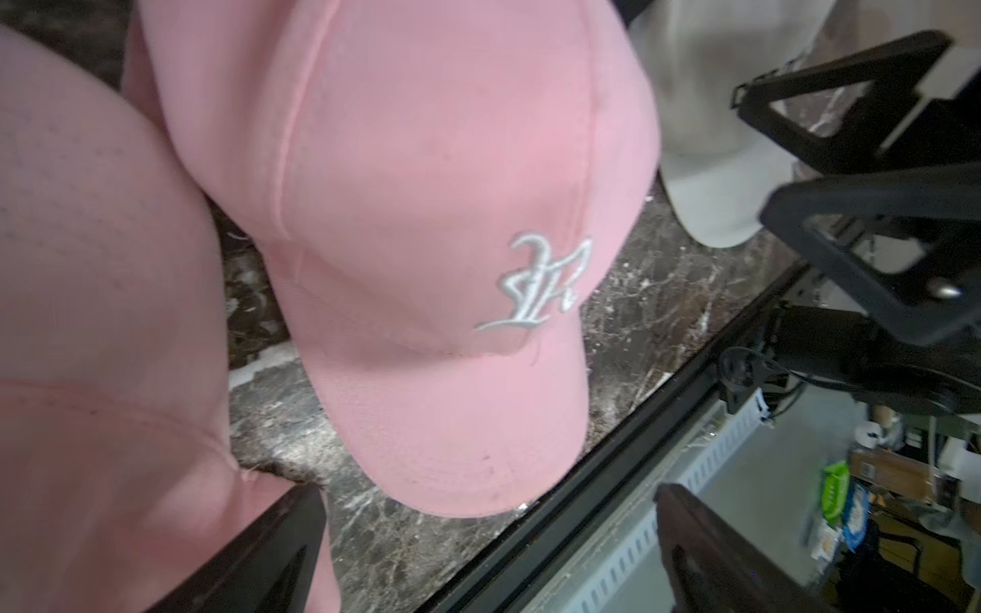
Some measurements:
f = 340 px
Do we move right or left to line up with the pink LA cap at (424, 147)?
Left
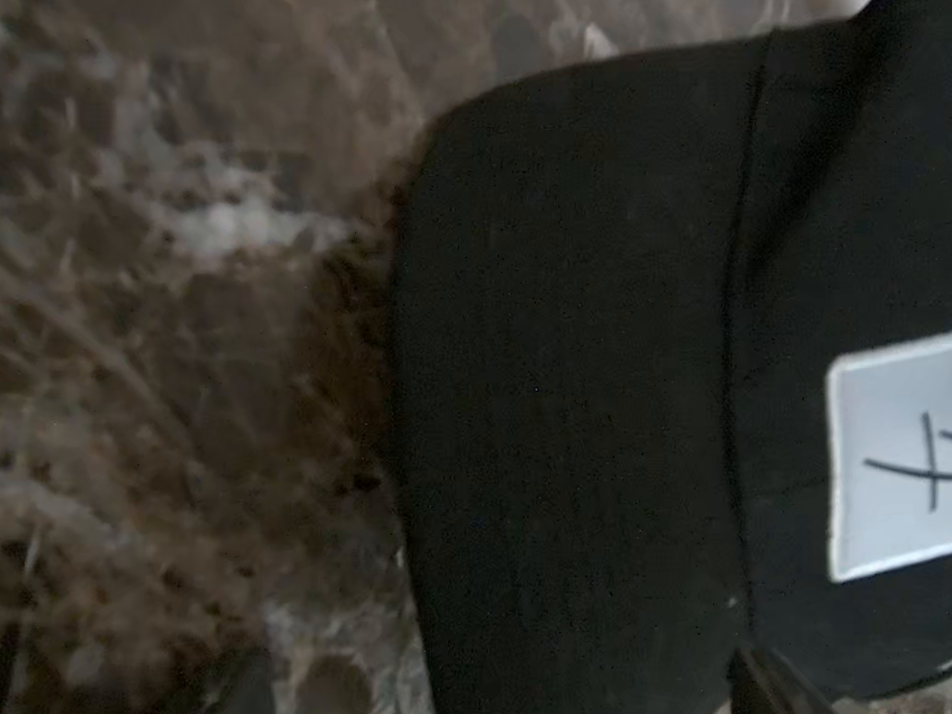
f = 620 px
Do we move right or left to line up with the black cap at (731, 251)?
Right
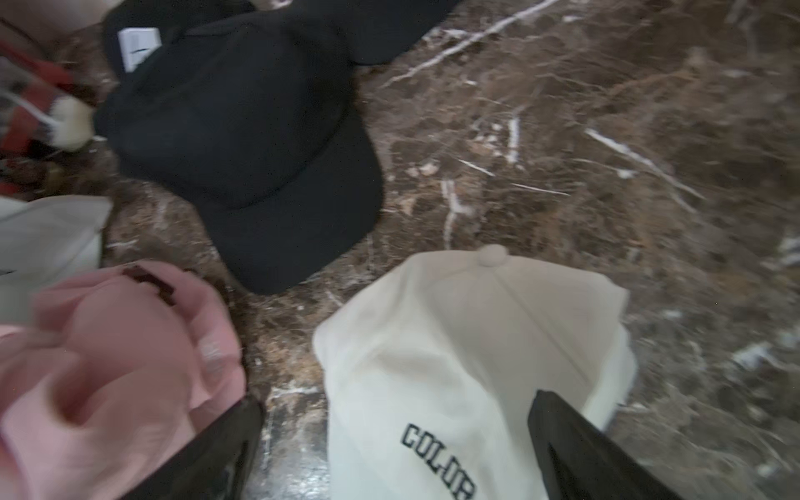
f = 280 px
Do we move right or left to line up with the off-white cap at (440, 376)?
Right
